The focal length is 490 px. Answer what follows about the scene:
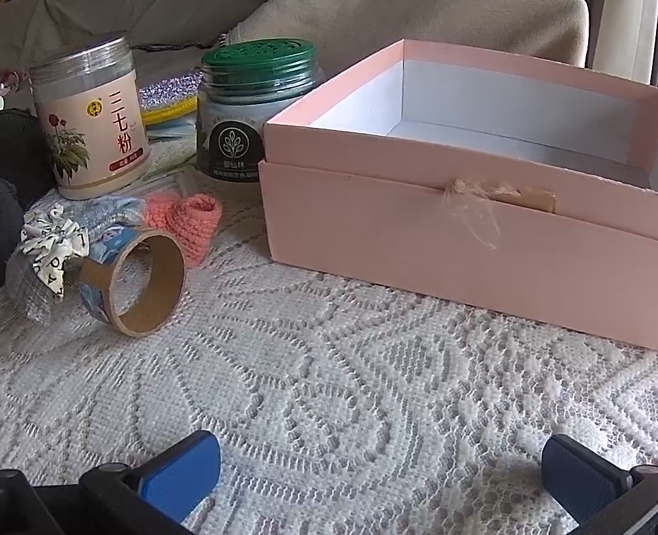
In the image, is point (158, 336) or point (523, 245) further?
point (158, 336)

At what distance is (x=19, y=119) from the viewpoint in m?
0.338

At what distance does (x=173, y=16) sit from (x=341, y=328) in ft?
3.734

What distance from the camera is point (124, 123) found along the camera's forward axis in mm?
295

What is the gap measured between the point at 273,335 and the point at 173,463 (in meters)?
0.088

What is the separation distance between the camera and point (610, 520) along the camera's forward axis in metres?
0.062

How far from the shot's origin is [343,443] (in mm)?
151

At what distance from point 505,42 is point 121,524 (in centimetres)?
39.2

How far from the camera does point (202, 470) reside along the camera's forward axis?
124 millimetres

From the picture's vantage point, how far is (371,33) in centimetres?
38.2

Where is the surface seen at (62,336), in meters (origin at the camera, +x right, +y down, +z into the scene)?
(-0.123, 0.028, 0.201)

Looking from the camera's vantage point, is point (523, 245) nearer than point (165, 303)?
Yes

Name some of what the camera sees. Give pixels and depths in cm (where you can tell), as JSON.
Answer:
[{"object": "lace-covered bench", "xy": [347, 378]}, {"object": "pink box", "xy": [506, 247], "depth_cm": 17.4}]

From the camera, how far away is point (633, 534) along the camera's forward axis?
0.058 m

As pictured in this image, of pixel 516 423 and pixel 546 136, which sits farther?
pixel 546 136

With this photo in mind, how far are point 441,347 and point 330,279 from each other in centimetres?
6.1

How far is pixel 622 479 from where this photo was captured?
0.271 feet

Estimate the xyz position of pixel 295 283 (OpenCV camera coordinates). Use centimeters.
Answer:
(-1.5, 0.7, 21.7)
